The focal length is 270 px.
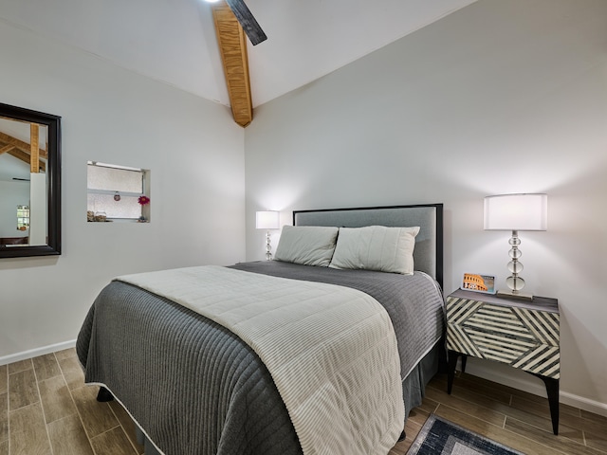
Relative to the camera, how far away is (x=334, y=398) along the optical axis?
0.88 m

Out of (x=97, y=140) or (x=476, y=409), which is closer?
(x=476, y=409)

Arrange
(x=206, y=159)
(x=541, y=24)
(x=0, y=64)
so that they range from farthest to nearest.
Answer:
(x=206, y=159) → (x=0, y=64) → (x=541, y=24)

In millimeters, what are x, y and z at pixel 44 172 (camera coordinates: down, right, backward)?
(-476, -2263, -2379)

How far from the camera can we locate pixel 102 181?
2854 mm

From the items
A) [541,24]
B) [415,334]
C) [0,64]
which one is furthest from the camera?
[0,64]

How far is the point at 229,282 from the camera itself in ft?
5.13

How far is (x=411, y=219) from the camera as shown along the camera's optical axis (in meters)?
2.31

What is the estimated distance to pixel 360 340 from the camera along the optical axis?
3.45ft

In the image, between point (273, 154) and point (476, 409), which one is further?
point (273, 154)

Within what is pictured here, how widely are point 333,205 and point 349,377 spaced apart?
219cm

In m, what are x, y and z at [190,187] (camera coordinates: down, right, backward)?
(-0.50, -1.41, -3.40)

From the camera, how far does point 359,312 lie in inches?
45.9

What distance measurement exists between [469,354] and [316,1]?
124 inches

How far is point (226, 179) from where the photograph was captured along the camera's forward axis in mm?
3807

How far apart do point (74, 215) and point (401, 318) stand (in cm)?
294

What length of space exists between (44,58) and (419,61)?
3275 mm

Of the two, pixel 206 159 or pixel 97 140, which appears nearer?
pixel 97 140

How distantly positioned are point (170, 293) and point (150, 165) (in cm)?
227

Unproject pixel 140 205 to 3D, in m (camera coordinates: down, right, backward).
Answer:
(-0.26, -1.86, -3.12)

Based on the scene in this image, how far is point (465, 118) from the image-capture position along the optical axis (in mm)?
2131

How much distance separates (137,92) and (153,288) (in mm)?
2547

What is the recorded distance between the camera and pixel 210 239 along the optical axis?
11.9 ft
